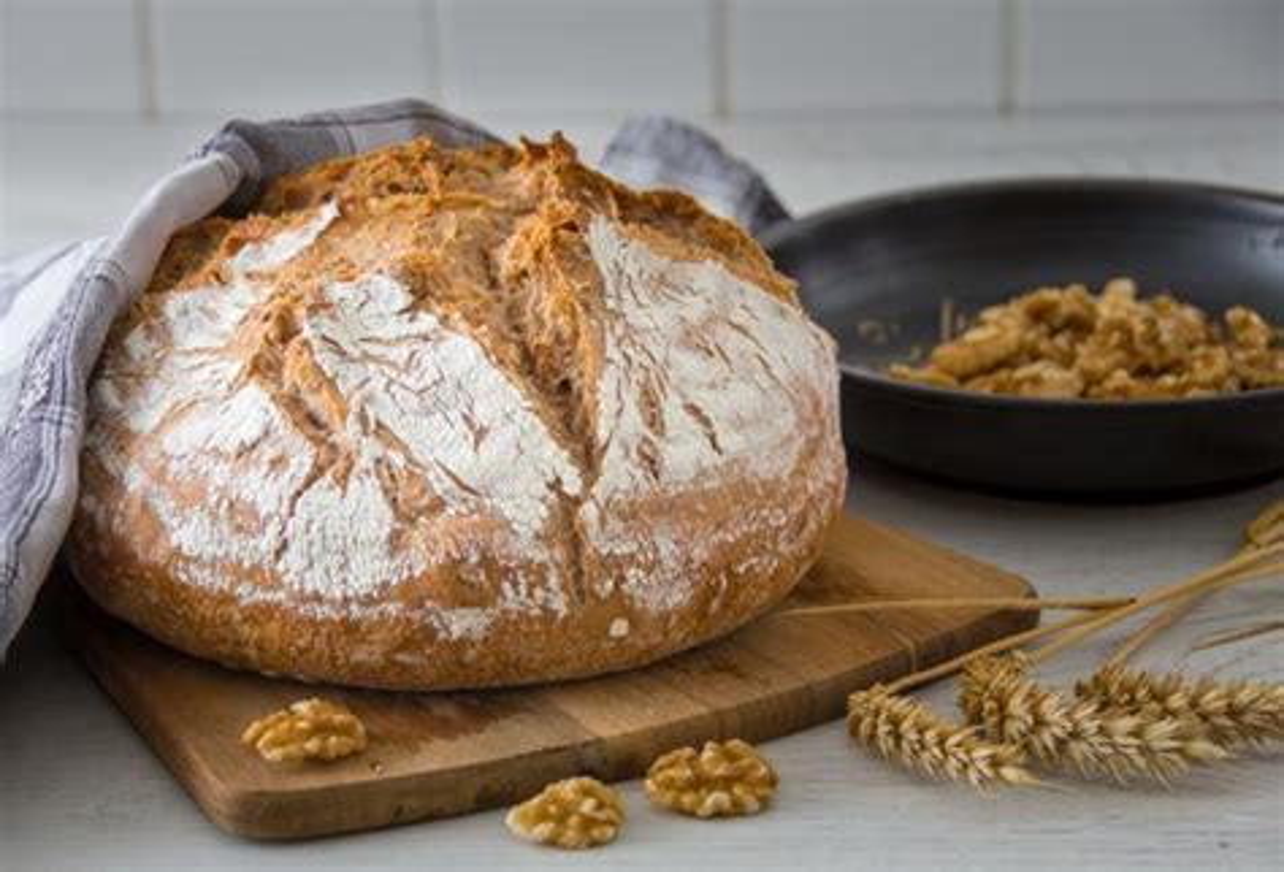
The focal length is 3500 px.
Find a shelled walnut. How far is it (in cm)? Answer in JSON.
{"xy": [713, 781], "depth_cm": 93.7}
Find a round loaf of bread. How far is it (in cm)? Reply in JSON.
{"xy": [459, 426], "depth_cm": 97.7}
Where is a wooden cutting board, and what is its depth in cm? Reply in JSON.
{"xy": [548, 721], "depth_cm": 96.4}
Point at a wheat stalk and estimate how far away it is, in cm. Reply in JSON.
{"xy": [1079, 727], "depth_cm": 93.0}
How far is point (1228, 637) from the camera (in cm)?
102.8
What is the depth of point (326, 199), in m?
1.103
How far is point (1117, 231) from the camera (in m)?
1.316
